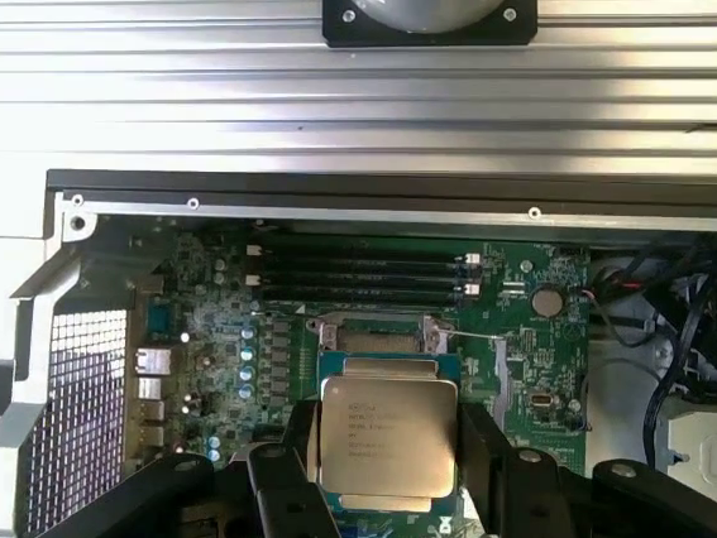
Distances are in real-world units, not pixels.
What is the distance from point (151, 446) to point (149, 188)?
21.4 cm

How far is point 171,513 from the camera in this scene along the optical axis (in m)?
0.088

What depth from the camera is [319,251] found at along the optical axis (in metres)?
0.352

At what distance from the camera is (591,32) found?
1.238ft

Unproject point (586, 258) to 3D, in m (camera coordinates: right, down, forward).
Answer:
(0.158, -0.007, 0.349)

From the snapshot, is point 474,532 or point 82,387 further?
point 474,532

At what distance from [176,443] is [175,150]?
0.219m

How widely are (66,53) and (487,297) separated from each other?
15.11 inches

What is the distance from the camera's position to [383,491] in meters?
0.136

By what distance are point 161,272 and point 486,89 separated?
277 mm

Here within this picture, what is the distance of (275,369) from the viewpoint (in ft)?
1.126

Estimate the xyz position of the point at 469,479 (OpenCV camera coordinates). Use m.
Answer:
(0.028, 0.053, 0.125)

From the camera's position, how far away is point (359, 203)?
204 millimetres

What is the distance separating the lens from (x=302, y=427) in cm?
12.3

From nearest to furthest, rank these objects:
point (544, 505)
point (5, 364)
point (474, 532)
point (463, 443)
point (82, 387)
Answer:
point (544, 505), point (463, 443), point (82, 387), point (474, 532), point (5, 364)

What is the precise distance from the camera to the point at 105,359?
0.292 meters

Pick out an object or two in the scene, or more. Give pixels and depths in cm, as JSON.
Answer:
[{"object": "cpu", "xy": [388, 437], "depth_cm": 13.8}]

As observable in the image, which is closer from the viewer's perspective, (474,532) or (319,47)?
(474,532)
